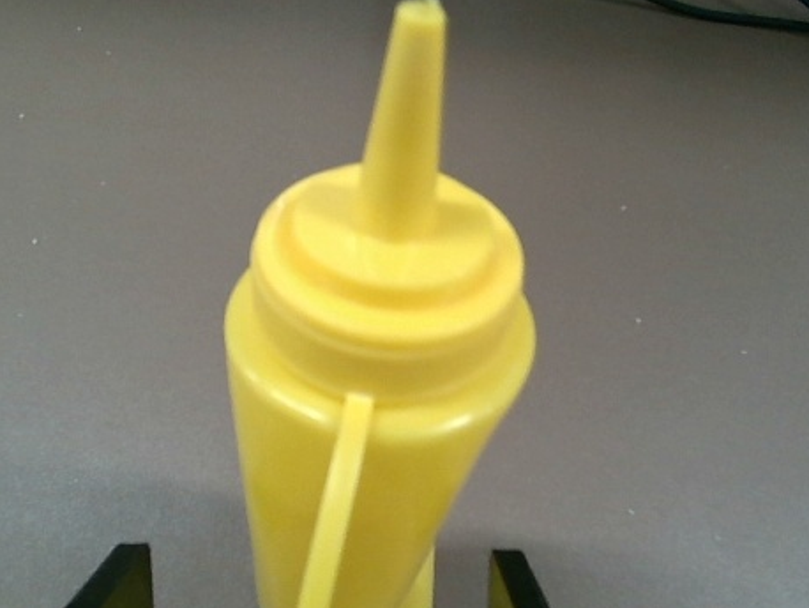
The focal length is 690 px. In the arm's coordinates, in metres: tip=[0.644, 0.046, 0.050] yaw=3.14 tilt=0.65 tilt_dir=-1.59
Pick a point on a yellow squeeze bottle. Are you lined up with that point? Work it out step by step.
Yellow squeeze bottle: at (378, 326)
Going straight down, the gripper lands at: (325, 573)
Offset right in the picture ≈ 0.011 m
Offset up in the picture ≈ 0.016 m
Picture right, in the arm's axes = (cos(yaw), sin(yaw)) = (cos(3.14), sin(3.14)) = (-1.000, 0.002)
Picture up, in the arm's axes = (-sin(yaw), cos(yaw)) = (-0.002, -1.000)
Move = offset right × picture right + offset up × picture up = 0.011 × (-1.000, 0.002) + 0.016 × (-0.002, -1.000) = (-0.011, -0.016) m
New position = tip + move = (0.644, 0.046) + (-0.011, -0.016) = (0.633, 0.030) m
Distance to move = √((-0.011)² + (-0.016)²) = 0.019 m
Lined up (within 0.02 m)? 0.019 < 0.02, so yes
